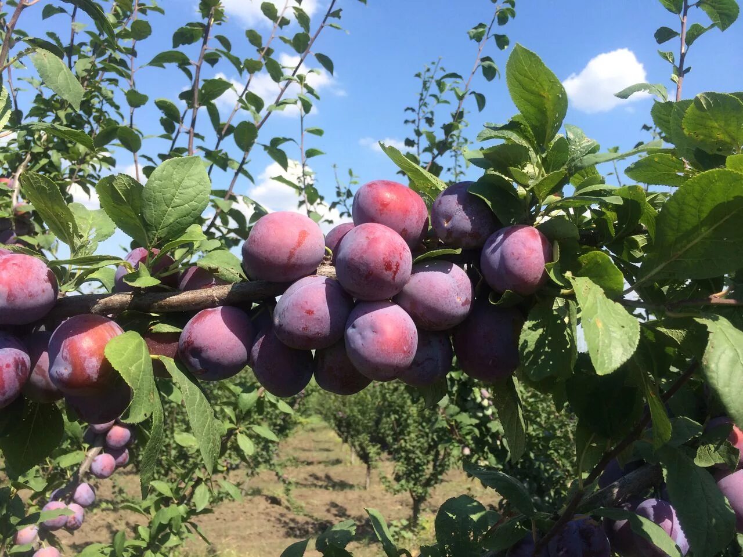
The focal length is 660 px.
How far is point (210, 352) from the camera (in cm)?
36.8
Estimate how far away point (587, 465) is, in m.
0.44
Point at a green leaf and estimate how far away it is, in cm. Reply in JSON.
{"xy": [198, 413], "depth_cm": 35.4}
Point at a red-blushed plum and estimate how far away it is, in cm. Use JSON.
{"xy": [82, 355], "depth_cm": 36.0}
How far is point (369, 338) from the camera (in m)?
0.33
